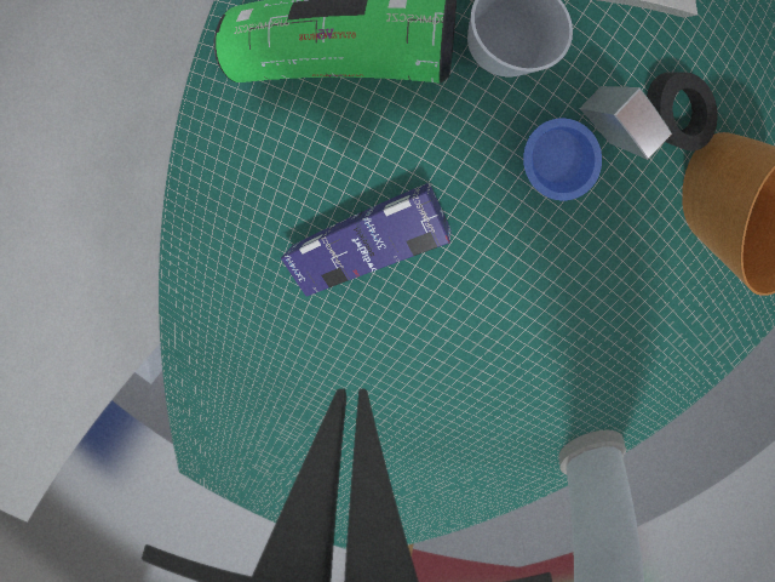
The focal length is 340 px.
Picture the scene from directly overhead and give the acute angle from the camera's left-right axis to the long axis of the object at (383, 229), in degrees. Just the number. 28
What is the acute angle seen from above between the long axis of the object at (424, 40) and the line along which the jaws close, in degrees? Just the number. 5
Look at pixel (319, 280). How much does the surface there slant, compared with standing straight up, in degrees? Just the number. 90
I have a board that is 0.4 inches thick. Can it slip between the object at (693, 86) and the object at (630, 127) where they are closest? Yes.
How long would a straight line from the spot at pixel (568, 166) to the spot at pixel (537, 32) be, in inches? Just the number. 3.5
